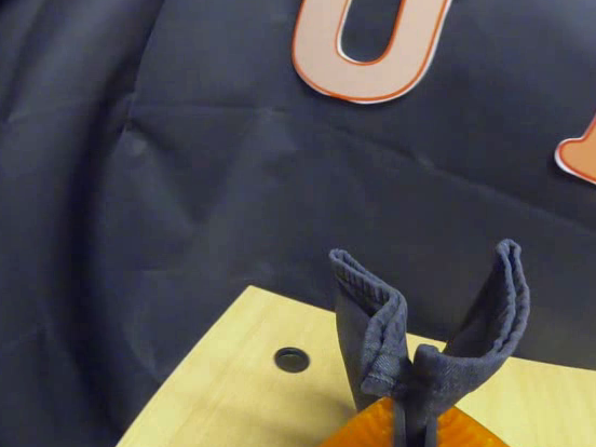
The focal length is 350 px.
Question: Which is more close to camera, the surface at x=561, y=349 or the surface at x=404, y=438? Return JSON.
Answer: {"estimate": "surface at x=404, y=438"}

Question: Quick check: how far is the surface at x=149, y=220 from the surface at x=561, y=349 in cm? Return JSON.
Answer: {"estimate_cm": 97.7}

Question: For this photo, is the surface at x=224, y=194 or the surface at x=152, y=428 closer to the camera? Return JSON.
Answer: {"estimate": "surface at x=152, y=428"}

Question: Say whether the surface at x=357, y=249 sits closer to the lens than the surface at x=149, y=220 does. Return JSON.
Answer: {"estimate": true}

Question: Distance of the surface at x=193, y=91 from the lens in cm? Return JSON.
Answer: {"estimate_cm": 65.3}

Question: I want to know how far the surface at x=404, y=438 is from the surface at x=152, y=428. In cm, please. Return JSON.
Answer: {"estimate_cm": 43.4}

